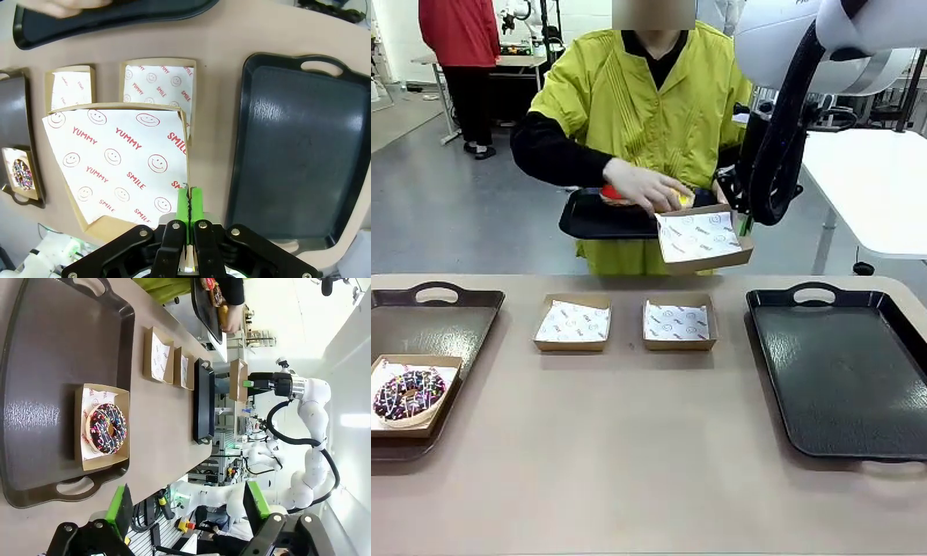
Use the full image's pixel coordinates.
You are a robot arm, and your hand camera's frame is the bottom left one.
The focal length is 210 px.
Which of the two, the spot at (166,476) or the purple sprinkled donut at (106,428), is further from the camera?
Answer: The spot at (166,476).
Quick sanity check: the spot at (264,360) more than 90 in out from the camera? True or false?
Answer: True.
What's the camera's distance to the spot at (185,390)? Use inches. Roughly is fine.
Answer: Around 32 in.
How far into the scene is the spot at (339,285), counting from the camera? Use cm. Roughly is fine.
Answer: Around 306 cm.
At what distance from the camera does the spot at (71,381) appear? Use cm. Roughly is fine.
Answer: Around 32 cm.
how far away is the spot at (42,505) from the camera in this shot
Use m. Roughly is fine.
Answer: Around 0.26 m.
